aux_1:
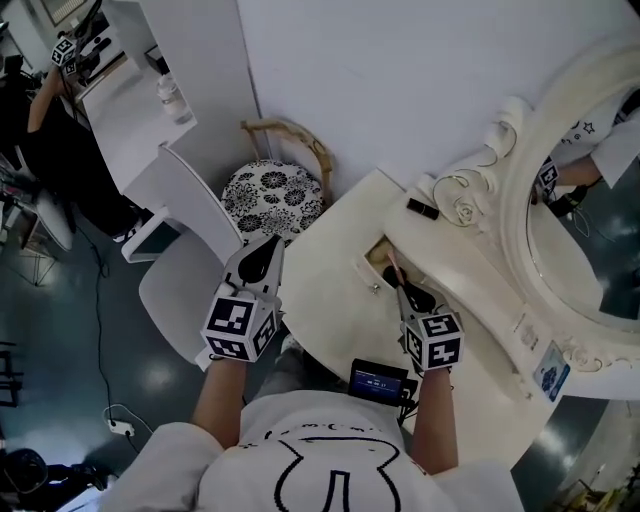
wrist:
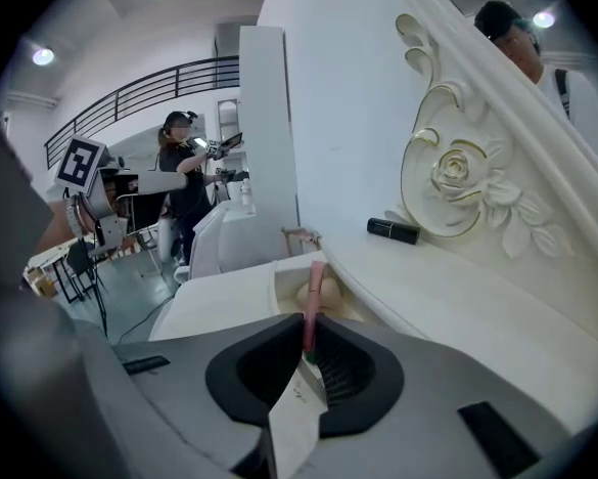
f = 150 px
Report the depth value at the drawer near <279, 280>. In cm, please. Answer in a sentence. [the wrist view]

The distance from the camera to the drawer near <279, 280> is 19.8 centimetres.

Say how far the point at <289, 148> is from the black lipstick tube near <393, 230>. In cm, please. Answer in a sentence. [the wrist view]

A string stretched from the point at <289, 148> to the black lipstick tube near <393, 230> would measure 76.4 centimetres.

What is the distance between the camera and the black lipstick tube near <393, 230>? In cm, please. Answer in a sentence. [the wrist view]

In camera coordinates, the black lipstick tube near <393, 230> has a depth of 18.5 centimetres.

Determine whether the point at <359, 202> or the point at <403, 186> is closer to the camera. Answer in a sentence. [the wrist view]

Comparing the point at <359, 202> with the point at <403, 186>, the nearer to the camera is the point at <403, 186>.

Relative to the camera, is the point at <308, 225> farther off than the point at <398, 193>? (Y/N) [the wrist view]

Y

